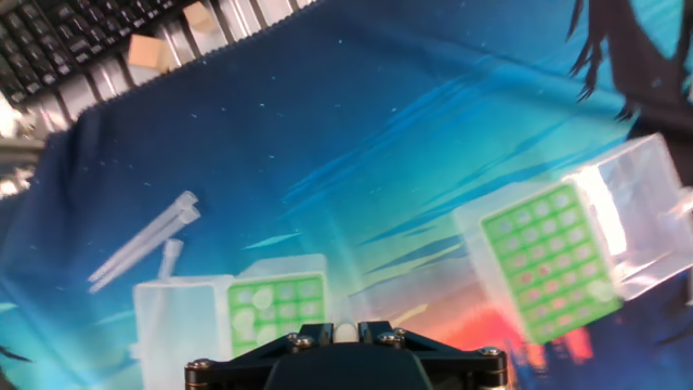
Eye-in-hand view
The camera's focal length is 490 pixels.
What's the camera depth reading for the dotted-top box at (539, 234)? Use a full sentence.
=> The range from the camera to the dotted-top box at (539, 234) is 16.9 inches.
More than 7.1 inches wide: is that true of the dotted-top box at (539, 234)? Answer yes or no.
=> No.
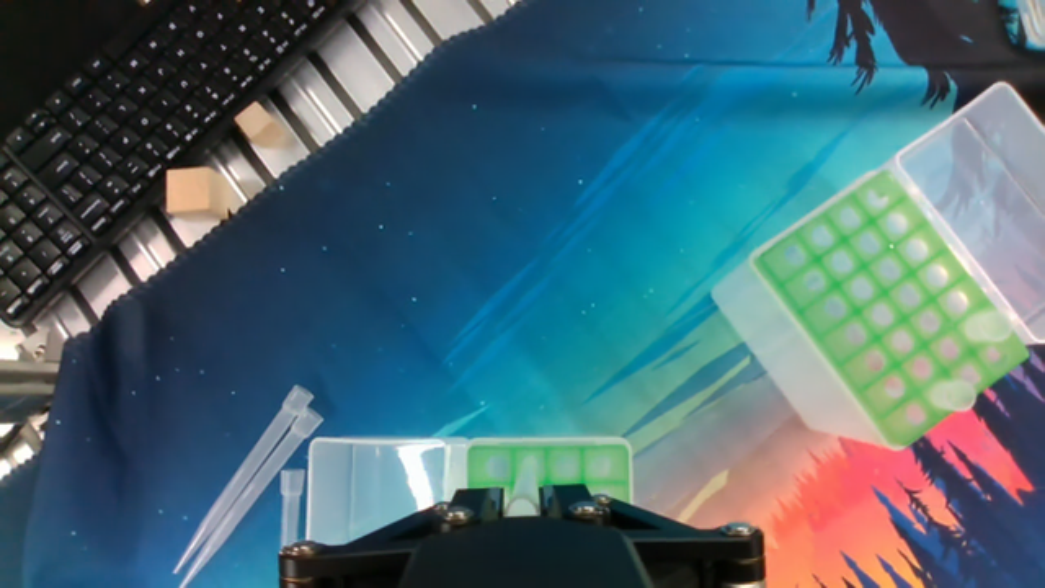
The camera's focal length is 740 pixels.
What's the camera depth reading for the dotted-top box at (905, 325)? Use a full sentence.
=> The range from the camera to the dotted-top box at (905, 325) is 15.0 inches.
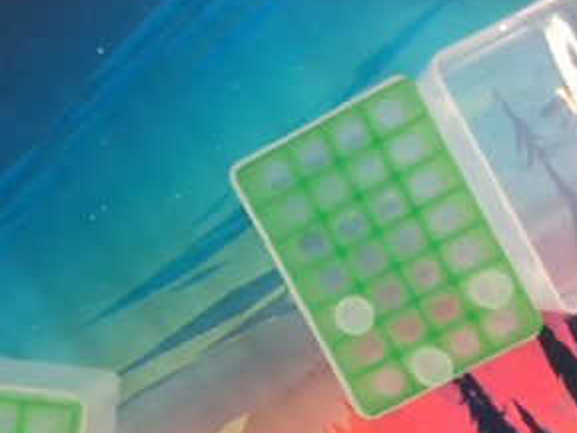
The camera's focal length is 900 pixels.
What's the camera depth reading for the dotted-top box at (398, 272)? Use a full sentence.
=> The range from the camera to the dotted-top box at (398, 272) is 15.0 inches.
